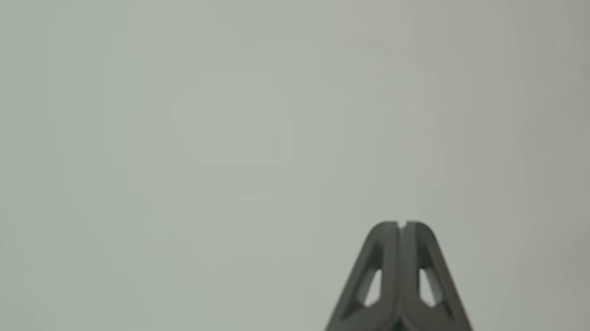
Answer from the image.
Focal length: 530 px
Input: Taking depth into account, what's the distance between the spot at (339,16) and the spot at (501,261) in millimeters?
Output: 351 mm
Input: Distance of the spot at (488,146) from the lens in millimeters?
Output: 563 mm
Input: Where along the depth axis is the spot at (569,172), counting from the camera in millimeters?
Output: 561 mm
